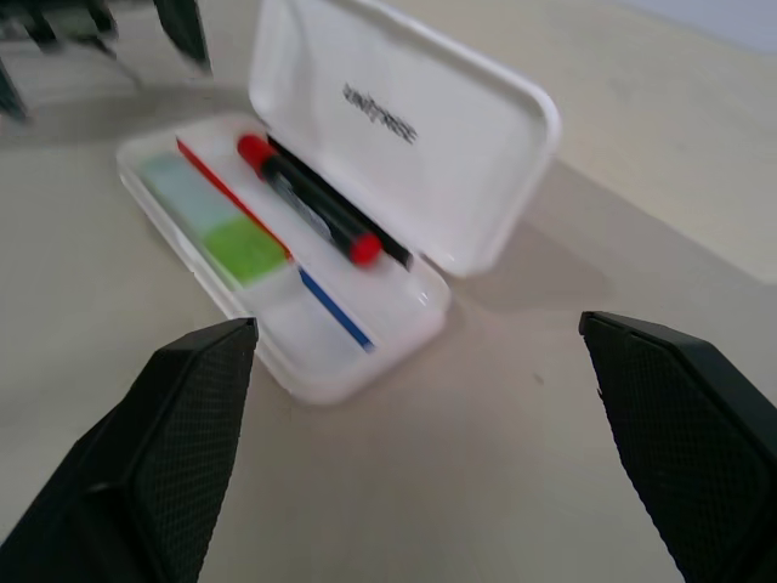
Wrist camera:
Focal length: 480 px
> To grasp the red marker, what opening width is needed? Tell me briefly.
1.7 cm, roughly.
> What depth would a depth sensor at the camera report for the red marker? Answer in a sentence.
I'd say 26.1 cm.
